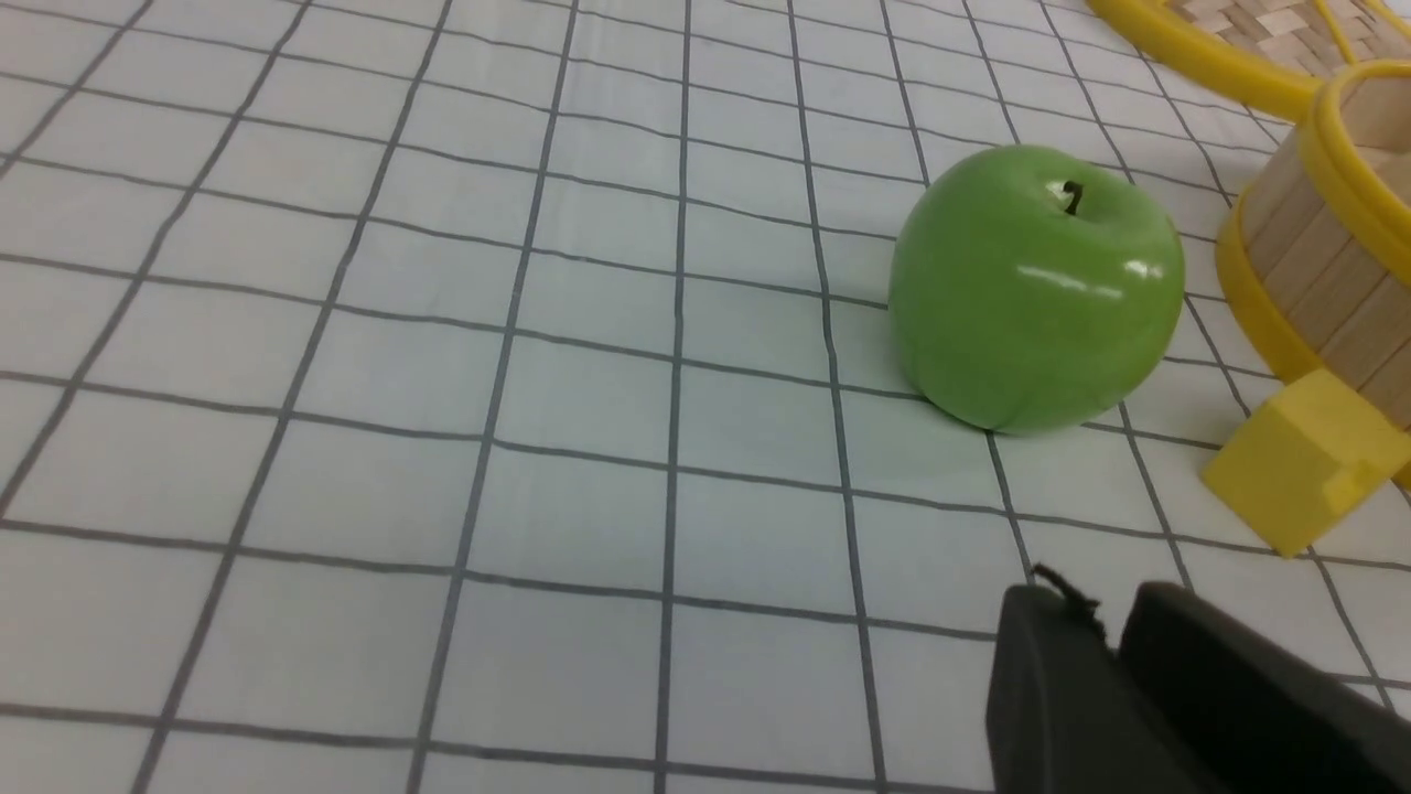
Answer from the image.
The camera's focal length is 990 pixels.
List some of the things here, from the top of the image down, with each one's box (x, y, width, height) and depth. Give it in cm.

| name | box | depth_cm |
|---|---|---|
| round wooden basket | [1217, 62, 194, 367] | 33.9 |
| green apple | [890, 146, 294, 287] | 25.4 |
| yellow cube | [1202, 369, 209, 188] | 27.4 |

